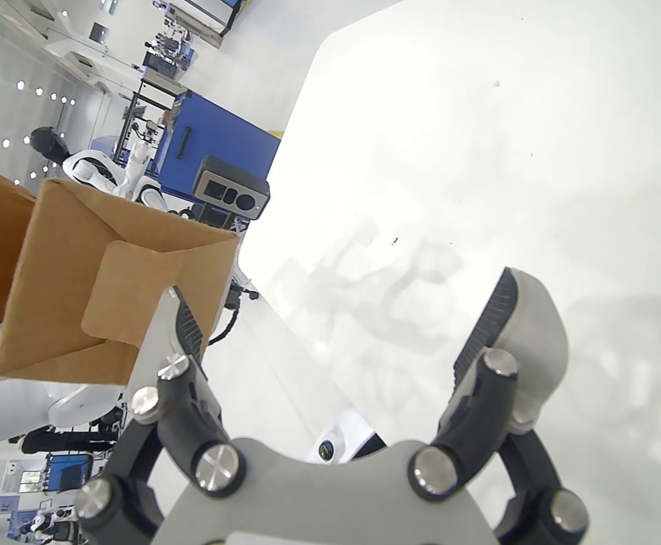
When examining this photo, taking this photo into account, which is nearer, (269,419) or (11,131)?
(269,419)

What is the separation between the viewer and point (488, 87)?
33.9 centimetres

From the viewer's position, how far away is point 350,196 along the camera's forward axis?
471 millimetres

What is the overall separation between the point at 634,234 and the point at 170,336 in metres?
0.307

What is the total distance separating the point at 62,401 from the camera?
0.417m

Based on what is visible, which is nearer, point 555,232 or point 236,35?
point 555,232

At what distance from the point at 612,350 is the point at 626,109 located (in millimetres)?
199

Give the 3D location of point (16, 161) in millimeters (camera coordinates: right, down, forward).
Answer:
(-5285, -1882, 4481)

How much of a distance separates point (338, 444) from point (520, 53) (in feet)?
2.977

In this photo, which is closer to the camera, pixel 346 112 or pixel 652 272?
pixel 652 272

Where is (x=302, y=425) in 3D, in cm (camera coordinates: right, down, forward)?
(-11.8, 70.8, 135.2)

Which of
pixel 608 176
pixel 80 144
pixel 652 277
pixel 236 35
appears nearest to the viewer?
pixel 652 277

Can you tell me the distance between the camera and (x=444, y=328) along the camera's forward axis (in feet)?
1.011

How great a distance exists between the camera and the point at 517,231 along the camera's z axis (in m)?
0.279

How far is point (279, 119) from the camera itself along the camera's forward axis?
93.95 inches

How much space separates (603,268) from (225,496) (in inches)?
11.42

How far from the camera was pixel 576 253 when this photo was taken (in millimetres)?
242

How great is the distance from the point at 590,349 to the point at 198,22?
6.378 m

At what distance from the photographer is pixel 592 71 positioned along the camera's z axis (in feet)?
0.862

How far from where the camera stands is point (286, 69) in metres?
2.576

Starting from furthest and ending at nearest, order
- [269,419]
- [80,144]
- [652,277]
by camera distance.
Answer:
[80,144]
[269,419]
[652,277]

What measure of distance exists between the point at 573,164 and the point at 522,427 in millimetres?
281

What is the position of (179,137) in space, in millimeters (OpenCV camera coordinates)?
(-614, -555, 1183)
